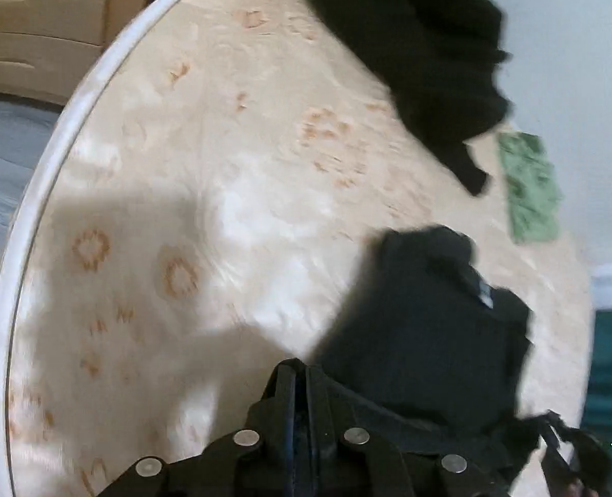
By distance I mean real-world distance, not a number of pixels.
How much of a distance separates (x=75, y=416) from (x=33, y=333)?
0.150ft

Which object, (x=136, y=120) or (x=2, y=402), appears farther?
(x=136, y=120)

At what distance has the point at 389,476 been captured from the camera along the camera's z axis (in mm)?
62

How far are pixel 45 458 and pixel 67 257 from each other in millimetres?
102

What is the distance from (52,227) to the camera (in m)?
0.159

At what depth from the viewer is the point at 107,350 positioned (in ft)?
0.541

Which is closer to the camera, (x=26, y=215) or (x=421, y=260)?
(x=26, y=215)

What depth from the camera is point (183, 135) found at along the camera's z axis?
0.203m

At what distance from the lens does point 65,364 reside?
15.2 centimetres

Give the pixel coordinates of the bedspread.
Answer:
(206, 173)

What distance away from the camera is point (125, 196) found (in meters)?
0.181

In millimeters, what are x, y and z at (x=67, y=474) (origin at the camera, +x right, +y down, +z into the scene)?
(-121, 109, 139)

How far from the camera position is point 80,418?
0.150 m

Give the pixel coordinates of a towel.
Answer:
(530, 188)

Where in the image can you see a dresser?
(32,19)

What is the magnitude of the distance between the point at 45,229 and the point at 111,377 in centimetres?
8.1

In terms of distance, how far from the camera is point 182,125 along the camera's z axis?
20.3cm

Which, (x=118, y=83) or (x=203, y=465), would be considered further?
(x=118, y=83)

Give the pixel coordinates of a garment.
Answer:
(432,342)

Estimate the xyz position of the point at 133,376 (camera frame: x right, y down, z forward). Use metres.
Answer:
(-0.087, 0.062, 0.169)

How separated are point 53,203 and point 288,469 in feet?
0.550
